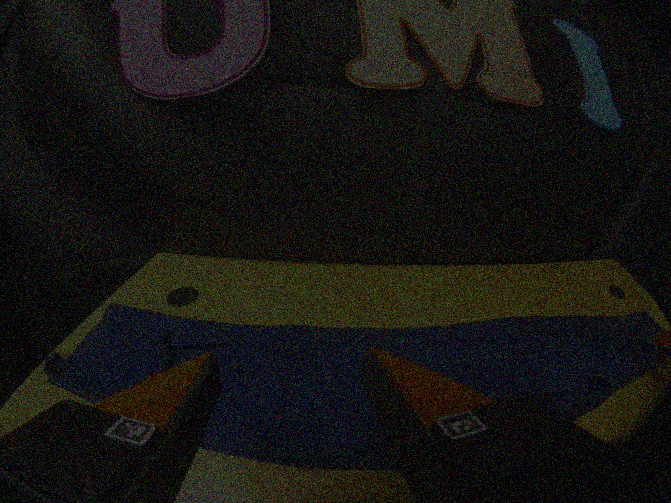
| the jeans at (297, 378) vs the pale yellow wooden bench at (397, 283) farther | pale yellow wooden bench |
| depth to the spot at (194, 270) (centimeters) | 48.9 |
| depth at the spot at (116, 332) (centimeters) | 31.8 |
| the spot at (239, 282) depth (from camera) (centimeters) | 46.4 |
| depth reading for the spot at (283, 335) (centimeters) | 35.4 |
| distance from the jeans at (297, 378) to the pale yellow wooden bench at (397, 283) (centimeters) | 24.1 |
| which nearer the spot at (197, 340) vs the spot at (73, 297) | spot at (197, 340) |
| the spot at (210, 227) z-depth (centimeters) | 47.3 |
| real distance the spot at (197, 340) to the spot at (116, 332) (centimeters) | 14.0 |
